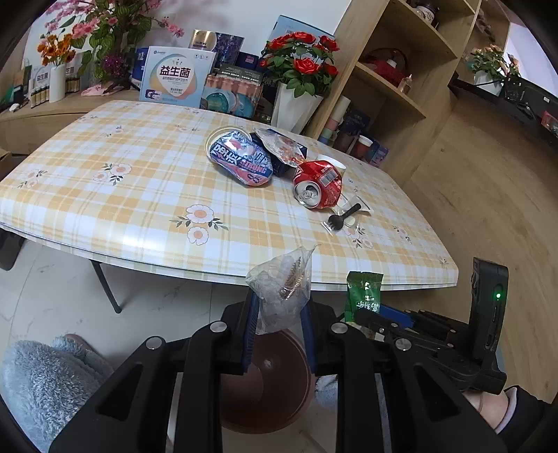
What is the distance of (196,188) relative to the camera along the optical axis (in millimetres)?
311

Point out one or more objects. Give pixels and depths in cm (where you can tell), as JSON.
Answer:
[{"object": "blue-pink snack bag", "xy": [243, 161], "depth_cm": 36.4}, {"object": "crumpled clear plastic wrapper", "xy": [282, 285]}, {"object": "brown bin", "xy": [264, 393], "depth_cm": 49.0}, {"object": "checked table", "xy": [122, 208], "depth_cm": 22.7}, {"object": "crushed red can", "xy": [319, 184]}]

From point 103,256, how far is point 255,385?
1.823 ft

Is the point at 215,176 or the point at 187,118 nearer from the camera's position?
the point at 215,176

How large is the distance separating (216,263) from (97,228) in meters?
0.166

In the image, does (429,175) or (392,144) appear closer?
(429,175)

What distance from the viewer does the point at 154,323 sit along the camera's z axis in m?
0.553

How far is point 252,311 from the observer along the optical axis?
0.298 ft

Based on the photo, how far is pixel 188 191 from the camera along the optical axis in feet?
0.979

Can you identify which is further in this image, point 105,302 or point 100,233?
point 105,302

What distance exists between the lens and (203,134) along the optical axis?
1.502 feet

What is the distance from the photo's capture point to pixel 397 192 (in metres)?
0.725

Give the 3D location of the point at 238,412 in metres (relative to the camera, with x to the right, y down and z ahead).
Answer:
(-0.102, 0.467, 0.400)

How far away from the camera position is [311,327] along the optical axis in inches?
3.19

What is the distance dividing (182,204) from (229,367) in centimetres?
25.8

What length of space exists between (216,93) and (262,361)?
2.839ft

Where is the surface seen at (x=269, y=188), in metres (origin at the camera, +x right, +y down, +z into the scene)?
(-0.014, -0.079, 0.386)

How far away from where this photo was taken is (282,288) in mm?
110
